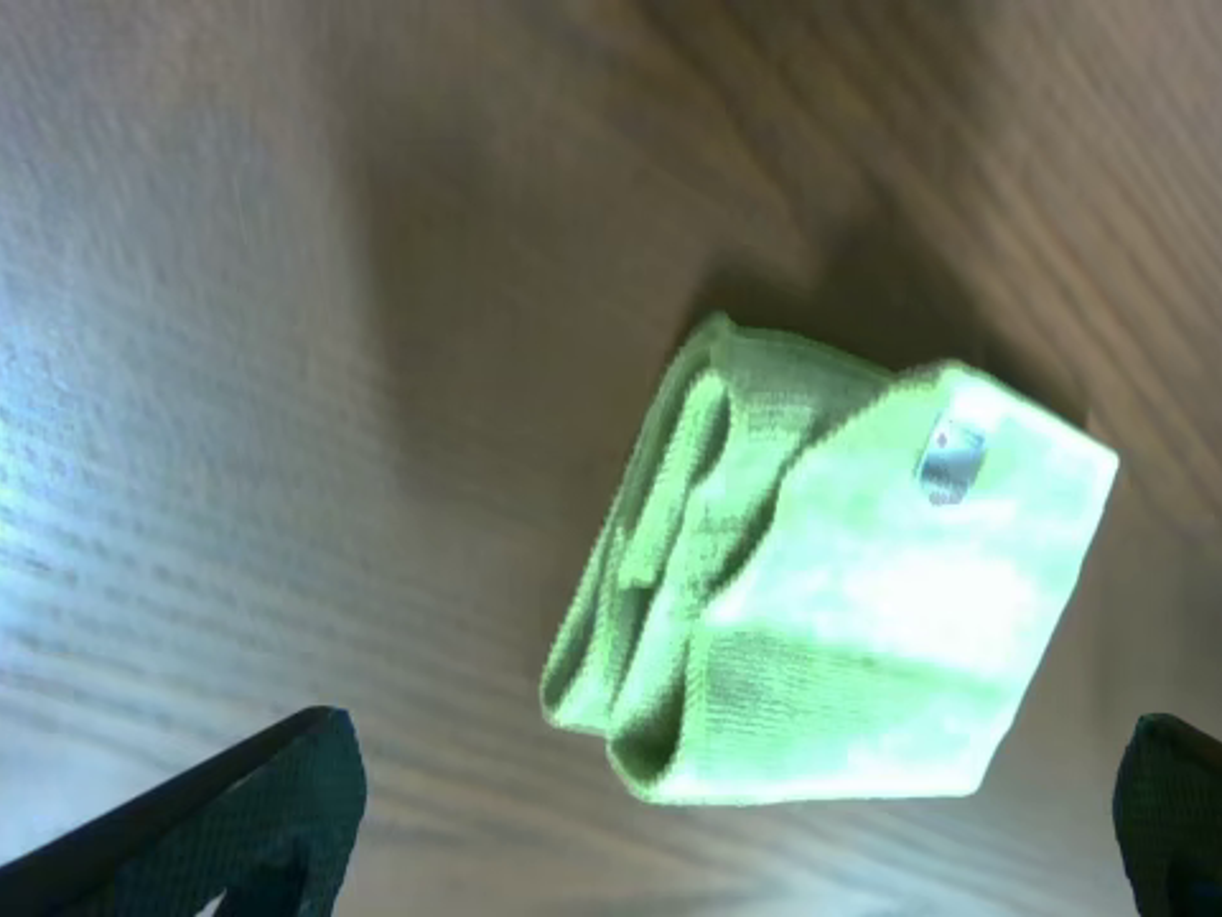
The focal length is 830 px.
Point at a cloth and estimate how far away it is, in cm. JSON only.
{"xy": [831, 582], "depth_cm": 20.4}
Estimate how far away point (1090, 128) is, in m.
0.251
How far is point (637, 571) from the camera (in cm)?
19.2
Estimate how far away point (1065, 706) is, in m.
0.330
